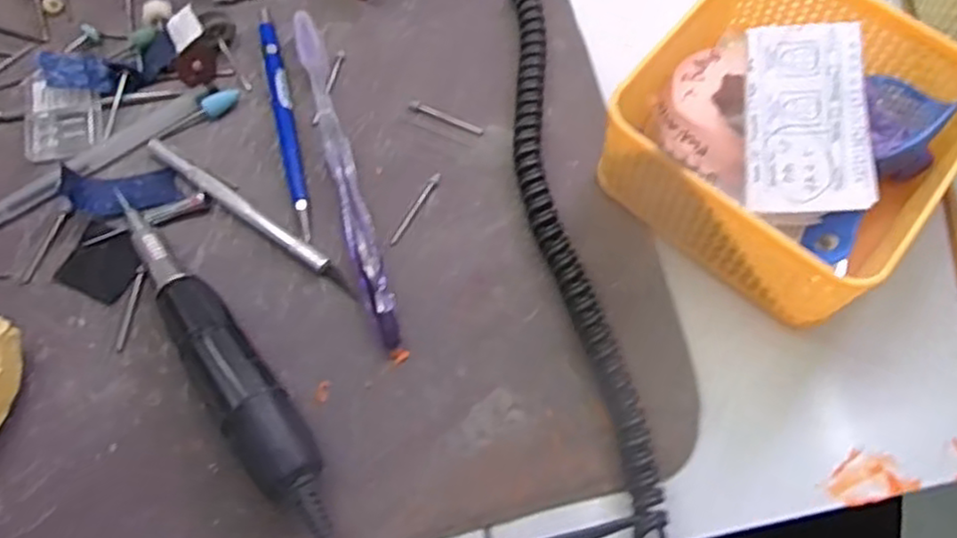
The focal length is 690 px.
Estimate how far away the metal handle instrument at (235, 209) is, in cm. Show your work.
Opposite edges: (149, 143), (328, 270)
Real size parallel to the image plane ≈ 10.6 cm
Size in pixels = √((328 − 149)² + (270 − 143)²) = 219 px
Depth = focal length × real size ÷ size in pixels = 690 × 10.6 ÷ 219 = 33.4 cm
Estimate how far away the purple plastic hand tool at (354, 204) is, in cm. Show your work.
Opposite edges: (298, 9), (392, 356)
Real size parallel to the image plane ≈ 17.6 cm
Size in pixels = √((392 − 298)² + (356 − 9)²) = 360 px
Depth = focal length × real size ÷ size in pixels = 690 × 17.6 ÷ 360 = 33.7 cm
